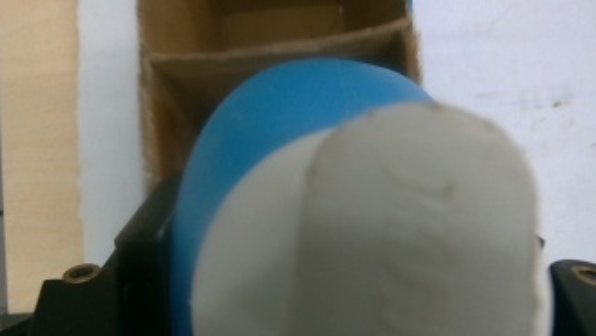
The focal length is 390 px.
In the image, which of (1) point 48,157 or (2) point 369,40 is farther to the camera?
(1) point 48,157

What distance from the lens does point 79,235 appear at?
12.12 inches

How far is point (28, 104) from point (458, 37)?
355mm

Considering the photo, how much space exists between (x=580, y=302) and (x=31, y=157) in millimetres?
369

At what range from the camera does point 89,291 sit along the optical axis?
0.07 m

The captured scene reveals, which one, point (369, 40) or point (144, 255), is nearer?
point (144, 255)

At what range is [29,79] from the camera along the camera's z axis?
0.32 m

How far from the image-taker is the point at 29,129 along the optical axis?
12.51 inches

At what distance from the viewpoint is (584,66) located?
12.13 inches

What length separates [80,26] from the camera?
1.054 feet

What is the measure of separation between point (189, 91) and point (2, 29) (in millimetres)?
276

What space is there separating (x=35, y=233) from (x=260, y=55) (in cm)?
28.0

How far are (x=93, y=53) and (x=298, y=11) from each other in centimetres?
17.2

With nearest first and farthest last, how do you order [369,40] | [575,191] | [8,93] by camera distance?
[369,40] → [575,191] → [8,93]

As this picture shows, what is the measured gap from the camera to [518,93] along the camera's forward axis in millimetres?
307

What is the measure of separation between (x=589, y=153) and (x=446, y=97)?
0.11 m

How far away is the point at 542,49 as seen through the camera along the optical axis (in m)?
0.31

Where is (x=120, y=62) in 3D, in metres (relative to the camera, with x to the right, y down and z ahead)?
(-0.145, -0.086, 0.315)

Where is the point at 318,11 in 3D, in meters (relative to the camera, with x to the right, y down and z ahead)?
(0.015, -0.119, 0.308)

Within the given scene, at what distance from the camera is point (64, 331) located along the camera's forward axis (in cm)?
5.8

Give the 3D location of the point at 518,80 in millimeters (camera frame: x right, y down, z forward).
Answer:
(163, -64, 308)

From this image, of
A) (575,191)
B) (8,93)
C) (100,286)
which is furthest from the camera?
(8,93)

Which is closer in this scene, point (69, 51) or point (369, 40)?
point (369, 40)
